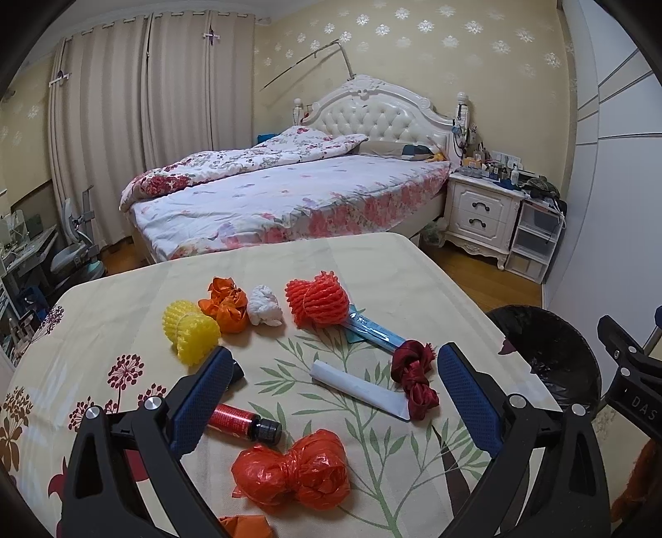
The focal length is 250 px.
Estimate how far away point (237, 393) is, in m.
0.200
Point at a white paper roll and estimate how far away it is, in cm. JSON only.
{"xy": [356, 389], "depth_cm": 19.5}
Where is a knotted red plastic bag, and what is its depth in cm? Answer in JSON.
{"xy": [292, 472], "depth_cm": 11.9}
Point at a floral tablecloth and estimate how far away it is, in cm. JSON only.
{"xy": [124, 298], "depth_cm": 30.8}
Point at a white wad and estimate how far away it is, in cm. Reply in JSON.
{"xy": [266, 306], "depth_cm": 25.4}
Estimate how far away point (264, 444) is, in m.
0.159
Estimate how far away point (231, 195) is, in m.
0.790
